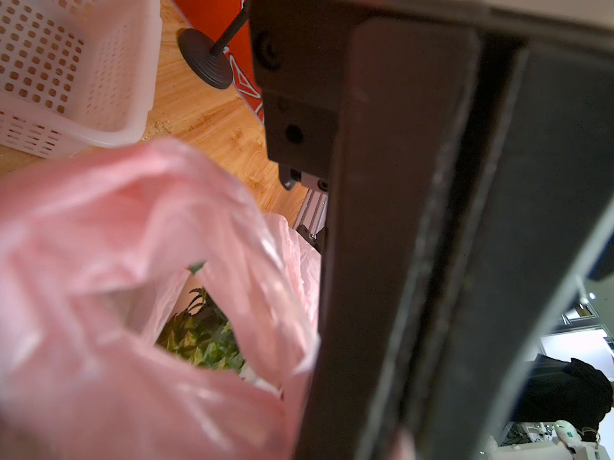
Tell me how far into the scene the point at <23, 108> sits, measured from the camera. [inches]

6.8 inches

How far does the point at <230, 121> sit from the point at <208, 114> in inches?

2.1 inches

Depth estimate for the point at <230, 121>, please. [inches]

20.4 inches

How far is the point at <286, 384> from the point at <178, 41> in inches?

23.3 inches

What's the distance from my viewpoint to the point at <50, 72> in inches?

11.2 inches

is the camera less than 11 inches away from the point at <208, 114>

no

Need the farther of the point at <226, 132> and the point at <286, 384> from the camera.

the point at <226, 132>

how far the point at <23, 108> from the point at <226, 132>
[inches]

13.4 inches

